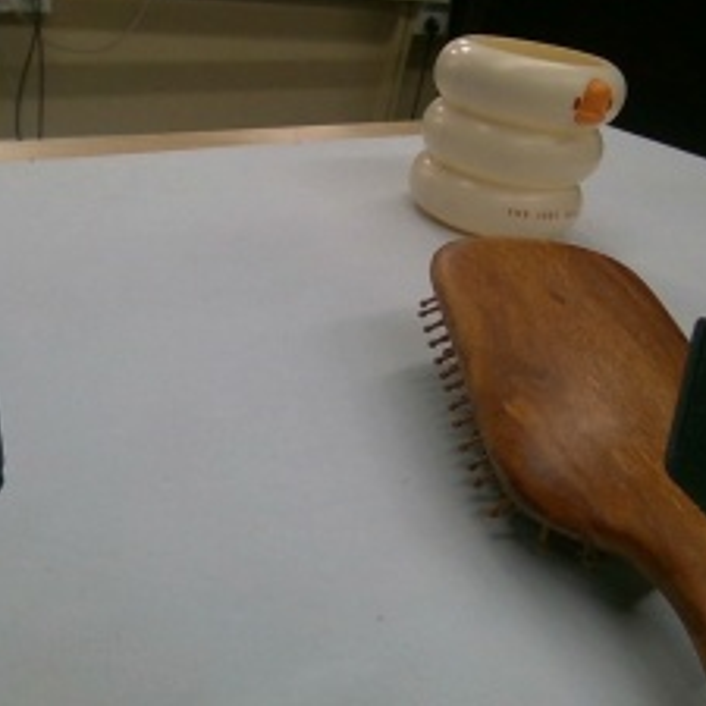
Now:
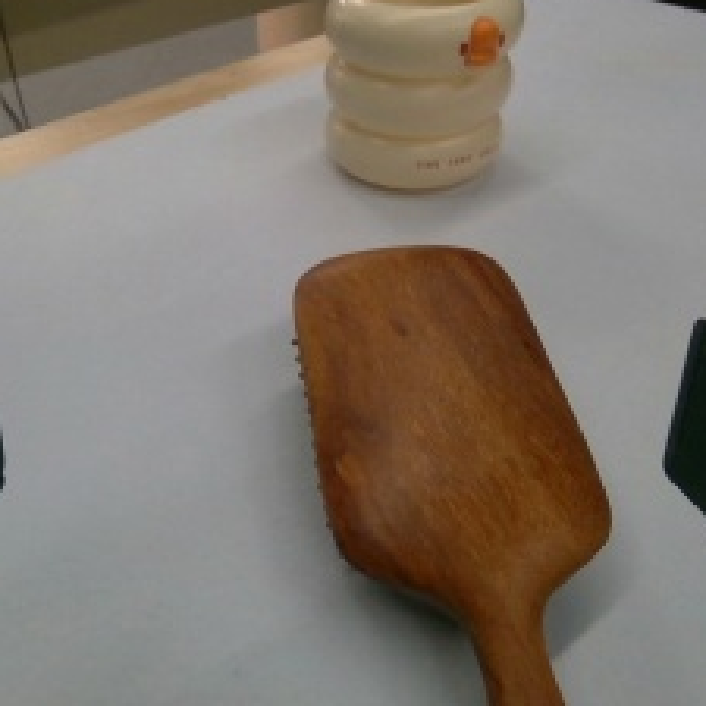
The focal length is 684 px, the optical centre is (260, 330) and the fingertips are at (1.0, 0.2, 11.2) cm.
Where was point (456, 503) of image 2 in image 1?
[648, 453]
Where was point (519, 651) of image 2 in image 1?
out of view
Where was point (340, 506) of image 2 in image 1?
[513, 444]
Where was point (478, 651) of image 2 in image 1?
[685, 609]
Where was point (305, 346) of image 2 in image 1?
[453, 303]
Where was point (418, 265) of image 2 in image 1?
[564, 252]
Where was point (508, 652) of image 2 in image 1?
out of view
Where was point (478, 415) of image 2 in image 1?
[653, 382]
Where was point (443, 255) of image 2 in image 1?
[586, 252]
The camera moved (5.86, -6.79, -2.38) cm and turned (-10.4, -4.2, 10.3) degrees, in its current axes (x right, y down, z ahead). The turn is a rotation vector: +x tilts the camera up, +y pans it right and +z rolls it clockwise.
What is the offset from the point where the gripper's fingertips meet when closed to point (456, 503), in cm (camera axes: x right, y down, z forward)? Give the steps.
In image 1: (648, 453)
Lens distortion: small
Corrected for the turn = (648, 453) rotated by (10.4, 4.2, -10.3) degrees = (719, 252)
Disparity in x = 719 - 456 = 263 px
Pixels from centre = 719 - 260 = 459 px
Depth = (focal length × move right - pixels from centre × move ahead) / disparity = (684 × 5.86 - 459 × (-2.38)) / 263 = (4008.24 - (-1092.42)) / 263 = 5100.66 / 263 = 19.4 cm
Right of the camera = (x - centre x) × depth / focal length = (456 - 260) × 19.4 / 684 = 5.6 cm
Down from the camera = (y - centre y) × depth / focal length = (503 - 330) × 19.4 / 684 = 4.9 cm
Offset = (right, down, depth) - fingertips = (5.6, 4.9, 19.4) - (1.0, 0.2, 11.2) = (4.6, 4.7, 8.2) cm
Between the fingers? no
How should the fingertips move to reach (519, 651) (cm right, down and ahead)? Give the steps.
In image 1: out of view, so can't triangulate
Depth ≈ 17.1 cm
Right of the camera = (x - centre x) × depth / focal length = (519 - 260) × 17.1 / 684 = 6.5 cm
Down from the camera = (y - centre y) × depth / focal length = (651 - 330) × 17.1 / 684 = 8.0 cm
Offset = (right, down, depth) - fingertips = (6.5, 8.0, 17.1) - (1.0, 0.2, 11.2) = (5.5, 7.8, 5.9) cm
Between the fingers? no
